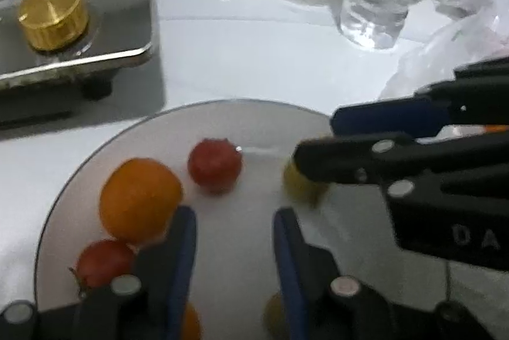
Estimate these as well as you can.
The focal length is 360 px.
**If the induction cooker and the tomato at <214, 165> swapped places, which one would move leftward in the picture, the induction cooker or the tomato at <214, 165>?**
The tomato

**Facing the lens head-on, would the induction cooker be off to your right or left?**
Right

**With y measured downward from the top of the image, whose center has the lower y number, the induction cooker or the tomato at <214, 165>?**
The induction cooker

